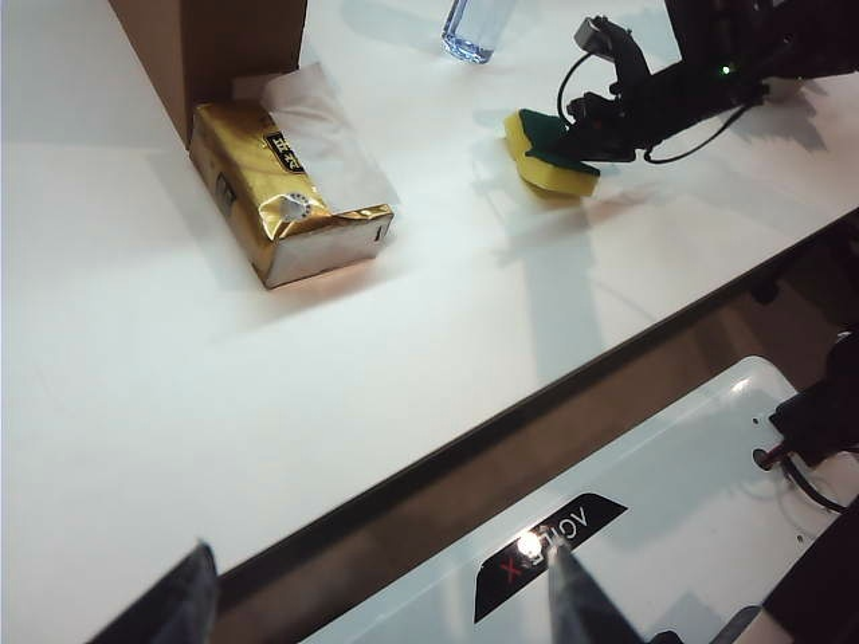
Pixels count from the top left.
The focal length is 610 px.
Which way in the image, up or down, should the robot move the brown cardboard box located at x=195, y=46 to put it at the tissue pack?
down
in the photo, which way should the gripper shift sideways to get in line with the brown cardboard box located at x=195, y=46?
left
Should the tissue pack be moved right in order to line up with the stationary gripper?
yes
